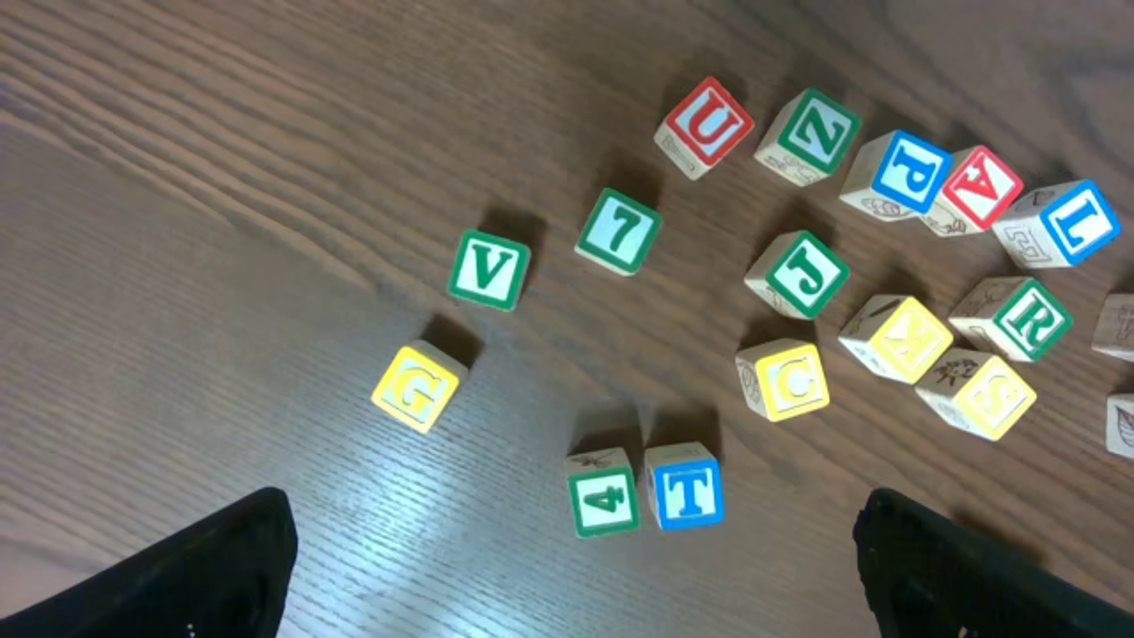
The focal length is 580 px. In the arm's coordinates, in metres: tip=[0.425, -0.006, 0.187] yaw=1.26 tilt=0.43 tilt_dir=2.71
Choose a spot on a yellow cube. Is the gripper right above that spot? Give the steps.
Yellow cube: at (422, 378)
Going straight down, the gripper lands at: (546, 374)
Error right in the image: about -0.055 m
Error up in the image: about 0.002 m
Image right, in the arm's axes = (cos(yaw), sin(yaw)) = (cos(1.26), sin(1.26)) = (0.306, 0.952)
Image up, in the arm's axes = (-sin(yaw), cos(yaw)) = (-0.952, 0.306)
Move = error right * image right + error up * image up = -0.055 * (0.306, 0.952) + 0.002 * (-0.952, 0.306) = (-0.019, -0.052) m
Target = tip + move = (0.425, -0.006) + (-0.019, -0.052) = (0.406, -0.058) m
Distance to move = sqrt((-0.019)^2 + (-0.052)^2) = 0.055 m
Lined up (within 0.02 m)? 0.055 >= 0.02, so no
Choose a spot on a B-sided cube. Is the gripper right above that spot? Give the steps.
B-sided cube: at (798, 275)
Going straight down, the gripper lands at: (546, 374)
Error right in the image: about 0.112 m
Error up in the image: about 0.050 m
Image right, in the arm's axes = (cos(yaw), sin(yaw)) = (cos(1.26), sin(1.26)) = (0.306, 0.952)
Image up, in the arm's axes = (-sin(yaw), cos(yaw)) = (-0.952, 0.306)
Move = error right * image right + error up * image up = 0.112 * (0.306, 0.952) + 0.050 * (-0.952, 0.306) = (-0.013, 0.122) m
Target = tip + move = (0.425, -0.006) + (-0.013, 0.122) = (0.412, 0.116) m
Distance to move = sqrt((-0.013)^2 + 0.122^2) = 0.123 m
Lined up (within 0.02 m)? 0.123 >= 0.02, so no
